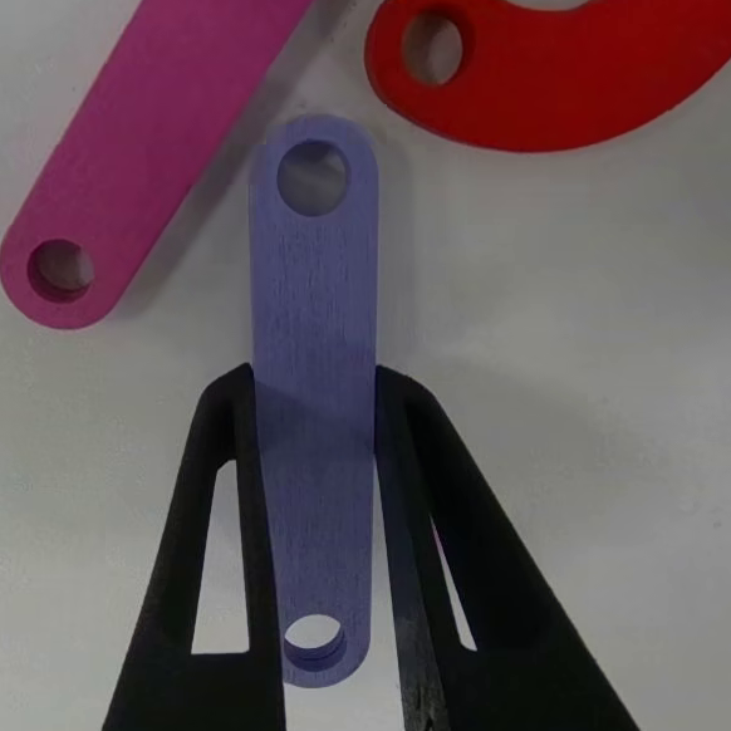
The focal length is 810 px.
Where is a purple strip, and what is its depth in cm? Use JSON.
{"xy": [315, 309], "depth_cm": 11.2}
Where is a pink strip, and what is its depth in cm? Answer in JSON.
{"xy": [152, 136], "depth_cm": 11.0}
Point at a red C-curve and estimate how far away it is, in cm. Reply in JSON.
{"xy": [567, 72], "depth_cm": 11.3}
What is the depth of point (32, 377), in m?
0.128
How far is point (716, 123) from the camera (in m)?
0.120
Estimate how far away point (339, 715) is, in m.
0.158
